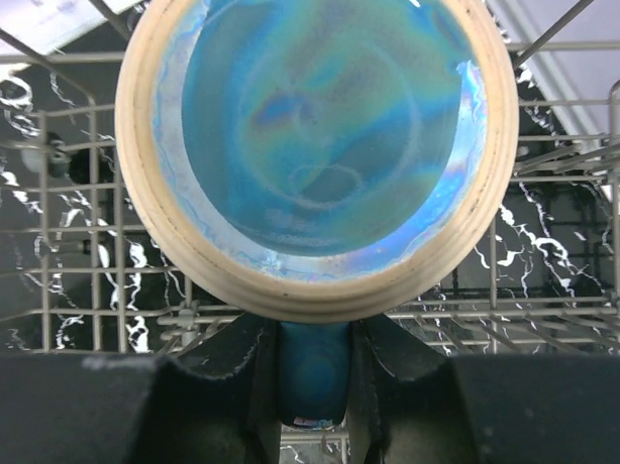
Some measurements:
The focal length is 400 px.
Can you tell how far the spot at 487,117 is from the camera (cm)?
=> 7.9
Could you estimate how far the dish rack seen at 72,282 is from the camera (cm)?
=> 32.3
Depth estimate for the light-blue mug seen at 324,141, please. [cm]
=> 8.3
